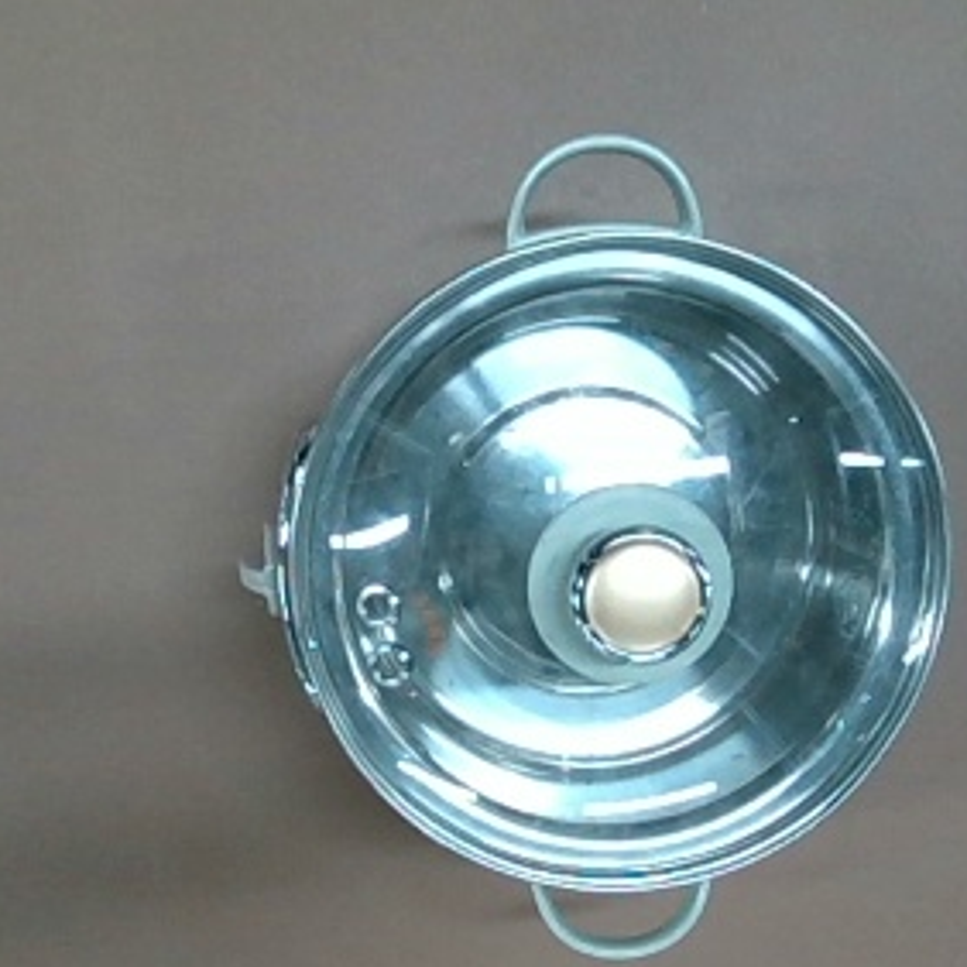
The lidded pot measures 246 millimetres across.
